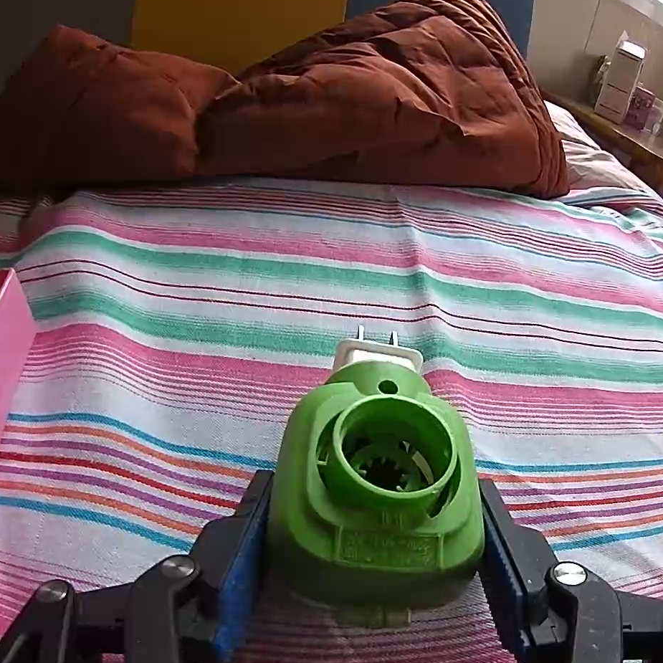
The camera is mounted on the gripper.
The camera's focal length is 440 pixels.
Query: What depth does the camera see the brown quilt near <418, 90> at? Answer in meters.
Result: ~0.273 m
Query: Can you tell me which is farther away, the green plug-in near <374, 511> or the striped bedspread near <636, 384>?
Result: the striped bedspread
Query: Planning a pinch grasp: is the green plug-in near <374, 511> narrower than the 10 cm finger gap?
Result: yes
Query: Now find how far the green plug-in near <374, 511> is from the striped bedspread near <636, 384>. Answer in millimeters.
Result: ~169 mm
